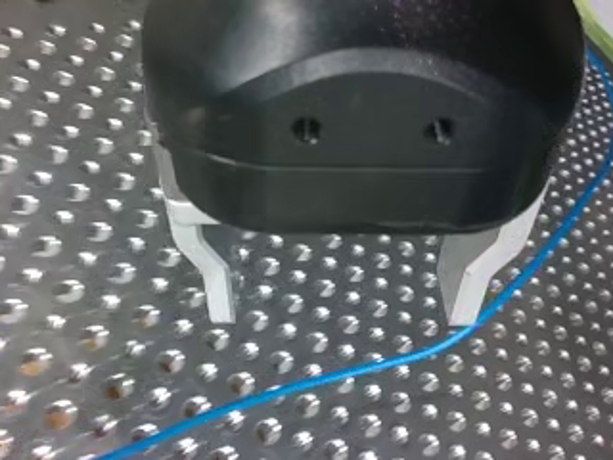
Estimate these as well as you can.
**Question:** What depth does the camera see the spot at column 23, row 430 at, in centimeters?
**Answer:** 18.0 cm

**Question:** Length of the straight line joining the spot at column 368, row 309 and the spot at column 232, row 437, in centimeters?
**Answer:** 8.7 cm

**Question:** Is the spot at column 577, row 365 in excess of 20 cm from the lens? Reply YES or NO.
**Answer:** YES

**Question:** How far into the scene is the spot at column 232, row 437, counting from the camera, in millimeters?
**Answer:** 205 mm

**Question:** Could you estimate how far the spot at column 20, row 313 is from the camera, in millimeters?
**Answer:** 198 mm

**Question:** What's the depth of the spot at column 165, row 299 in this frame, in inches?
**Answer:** 8.8 in

